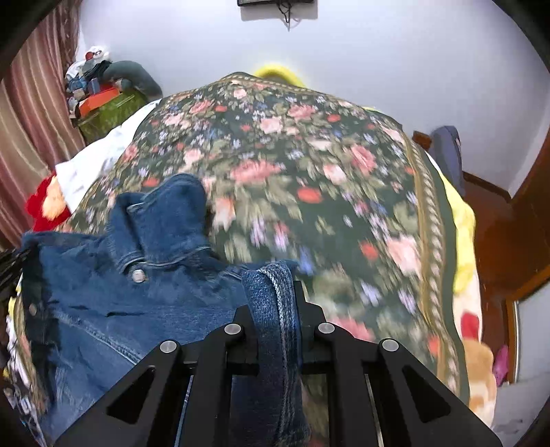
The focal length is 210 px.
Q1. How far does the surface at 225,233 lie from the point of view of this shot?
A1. 21cm.

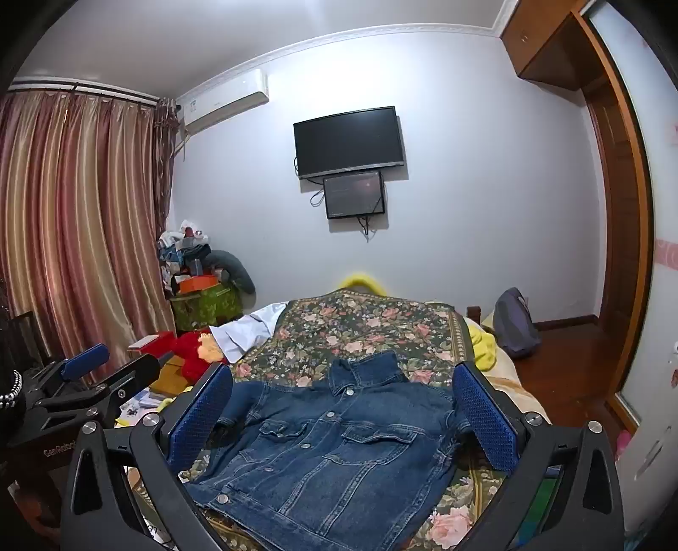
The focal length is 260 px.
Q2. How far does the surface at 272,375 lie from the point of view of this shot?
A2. 74cm.

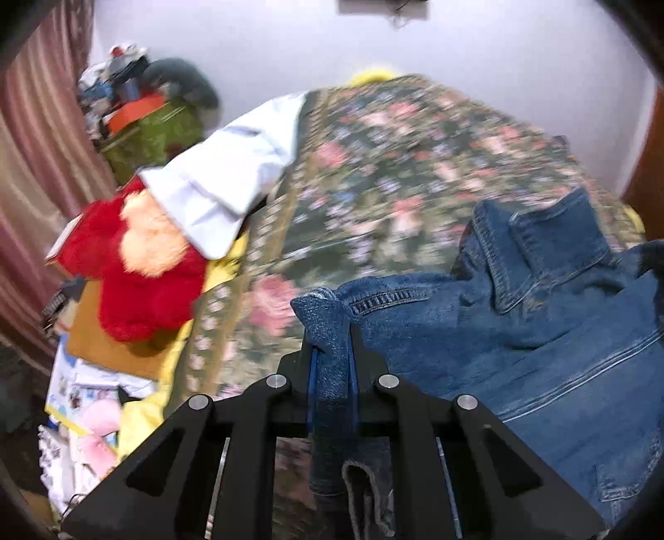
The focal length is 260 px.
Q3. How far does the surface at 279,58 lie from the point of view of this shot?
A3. 90cm.

